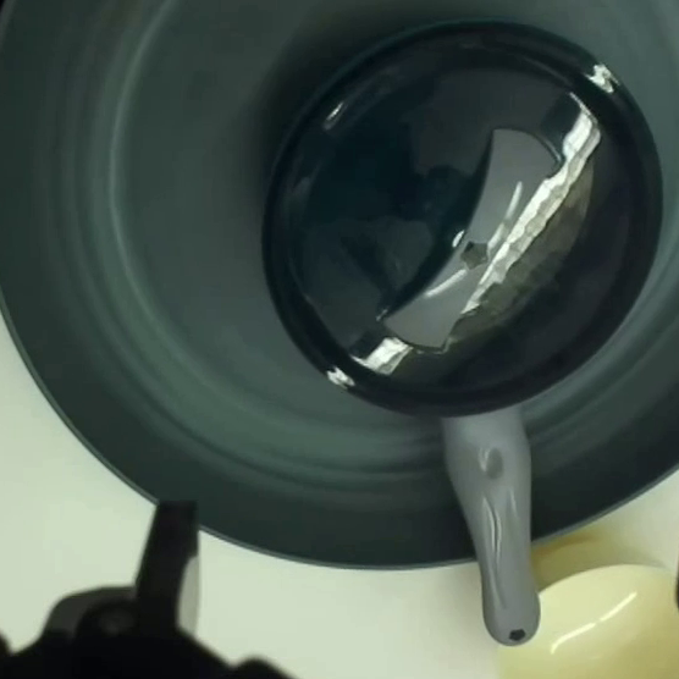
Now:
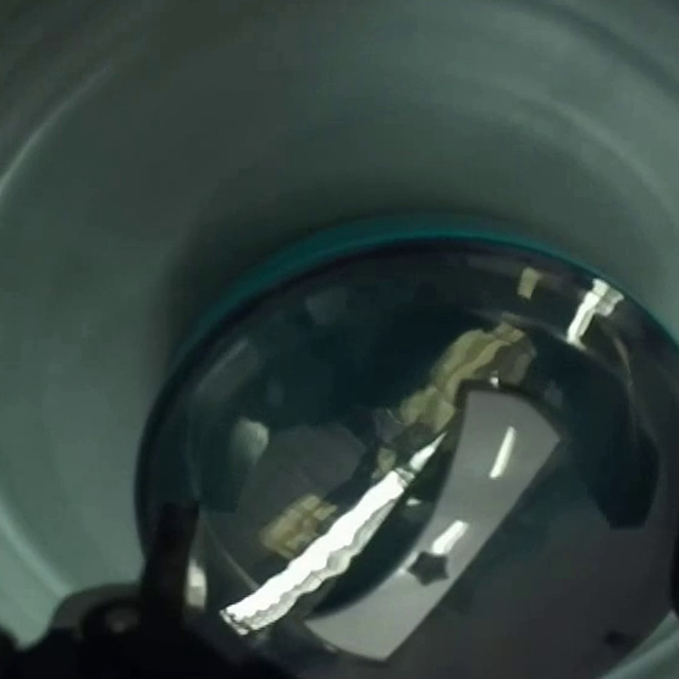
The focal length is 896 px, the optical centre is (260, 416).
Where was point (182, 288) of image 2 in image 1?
[279, 97]
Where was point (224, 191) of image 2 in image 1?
[308, 16]
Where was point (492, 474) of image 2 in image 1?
[519, 184]
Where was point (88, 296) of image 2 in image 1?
[211, 108]
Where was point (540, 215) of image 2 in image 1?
[533, 16]
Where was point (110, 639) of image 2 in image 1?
on the gripper
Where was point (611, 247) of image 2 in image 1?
[585, 37]
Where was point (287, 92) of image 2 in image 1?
out of view
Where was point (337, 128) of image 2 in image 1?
out of view
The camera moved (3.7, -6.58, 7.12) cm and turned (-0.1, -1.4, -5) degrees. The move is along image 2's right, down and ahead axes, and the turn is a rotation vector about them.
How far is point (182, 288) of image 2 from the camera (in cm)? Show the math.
In image 1: (279, 97)
Lens distortion: small
Corrected for the turn = (279, 97) rotated by (0.1, 1.4, 5) degrees = (329, 99)
Parallax in y = 99 − 288 = -189 px
Pixels from centre = 99 − 416 = -317 px
Depth = (focal length × move down − pixels from centre × move ahead) / parallax = (896 × (-6.58) − (-317) × 7.12) / (-189) = (-5895.68 − (-2257.04)) / (-189) = -3638.64 / (-189) = 19.3 cm
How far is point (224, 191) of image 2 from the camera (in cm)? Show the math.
In image 1: (308, 16)
Lens distortion: small
Corrected for the turn = (308, 16) rotated by (0.1, 1.4, 5) degrees = (365, 20)
Parallax in y = 20 − 191 = -171 px
Pixels from centre = 20 − 416 = -396 px
Depth = (focal length × move down − pixels from centre × move ahead) / parallax = (896 × (-6.58) − (-396) × 7.12) / (-171) = (-5895.68 − (-2819.52)) / (-171) = -3076.16 / (-171) = 18.0 cm
